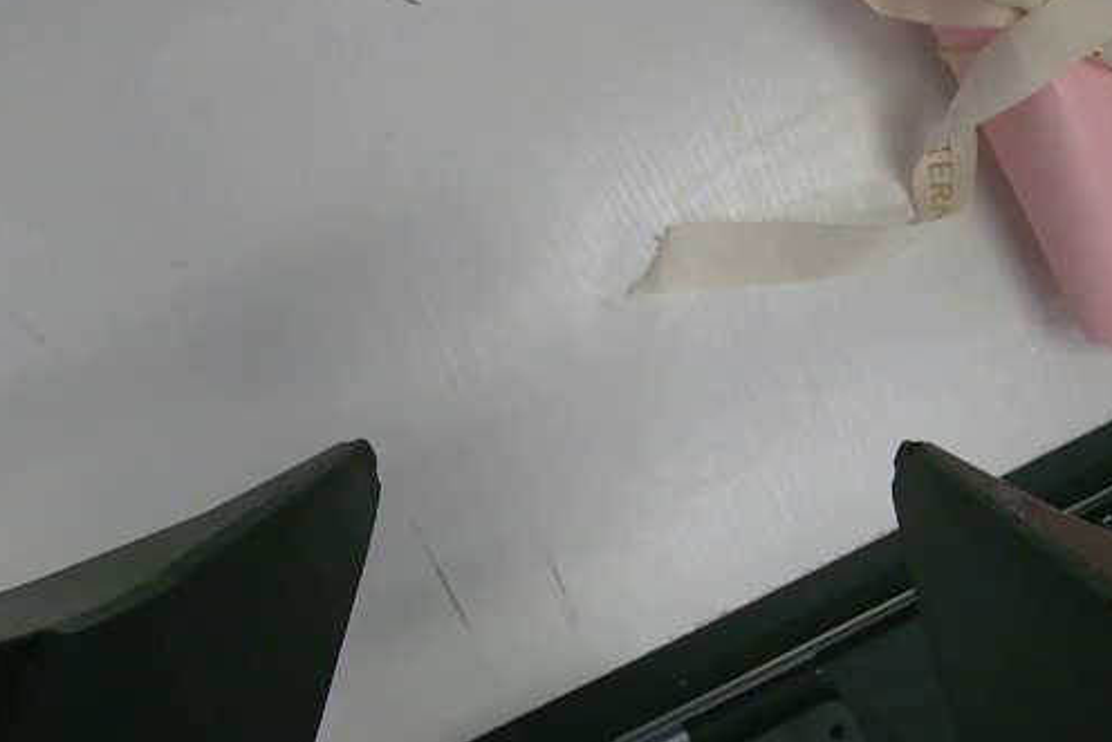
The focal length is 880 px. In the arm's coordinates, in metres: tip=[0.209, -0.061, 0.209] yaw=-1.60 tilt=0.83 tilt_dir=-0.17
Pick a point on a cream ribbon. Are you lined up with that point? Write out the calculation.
Cream ribbon: pixel (1039, 3)
Spot straight below the gripper: (563, 374)
Gap right in the image ≈ 0.153 m
Gap up in the image ≈ 0.127 m
Image right, in the arm's axes = (cos(yaw), sin(yaw)) = (cos(-1.60), sin(-1.60)) = (-0.029, -1.000)
Image up, in the arm's axes = (-sin(yaw), cos(yaw)) = (1.000, -0.029)
Move = gap right · image right + gap up · image up = 0.153 · (-0.029, -1.000) + 0.127 · (1.000, -0.029) = (0.123, -0.157) m
Goal = tip + move = (0.209, -0.061) + (0.123, -0.157) = (0.332, -0.218) m
Length of the move = √(0.123² + (-0.157)²) = 0.199 m
Lined up (within 0.02 m)? 0.199 ≥ 0.02, so no
